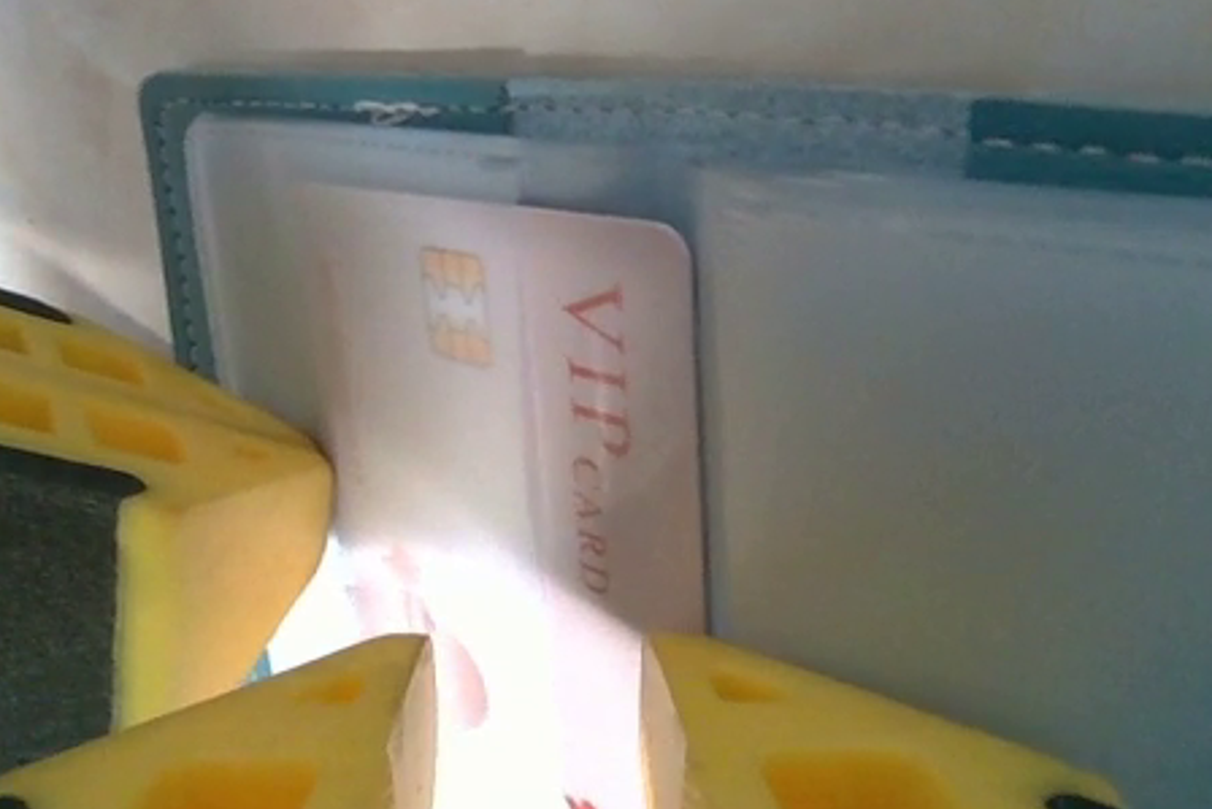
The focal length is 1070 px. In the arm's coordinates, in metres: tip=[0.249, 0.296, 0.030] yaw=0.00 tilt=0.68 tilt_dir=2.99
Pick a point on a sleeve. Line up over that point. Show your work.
Sleeve: pixel (564, 409)
Going straight down, the gripper lands at: (626, 608)
Offset right in the image ≈ -0.009 m
Offset up in the image ≈ 0.019 m
Image right, in the arm's axes = (cos(yaw), sin(yaw)) = (cos(0.00), sin(0.00)) = (1.000, 0.000)
Image up, in the arm's axes = (-sin(yaw), cos(yaw)) = (0.000, 1.000)
Move = offset right × image right + offset up × image up = -0.009 × (1.000, 0.000) + 0.019 × (0.000, 1.000) = (-0.009, 0.019) m
Goal = tip + move = (0.249, 0.296) + (-0.009, 0.019) = (0.240, 0.315) m
Length of the move = √((-0.009)² + 0.019²) = 0.021 m
Lined up already (within 0.02 m)? 0.021 ≥ 0.02, so no
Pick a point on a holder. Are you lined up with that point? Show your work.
Holder: pixel (1183, 136)
Going straight down, the gripper lands at: (626, 608)
Offset right in the image ≈ 0.037 m
Offset up in the image ≈ 0.051 m
Image right, in the arm's axes = (cos(yaw), sin(yaw)) = (cos(0.00), sin(0.00)) = (1.000, 0.000)
Image up, in the arm's axes = (-sin(yaw), cos(yaw)) = (0.000, 1.000)
Move = offset right × image right + offset up × image up = 0.037 × (1.000, 0.000) + 0.051 × (0.000, 1.000) = (0.037, 0.051) m
Goal = tip + move = (0.249, 0.296) + (0.037, 0.051) = (0.286, 0.347) m
Length of the move = √(0.037² + 0.051²) = 0.063 m
Lined up (within 0.02 m)? 0.063 ≥ 0.02, so no
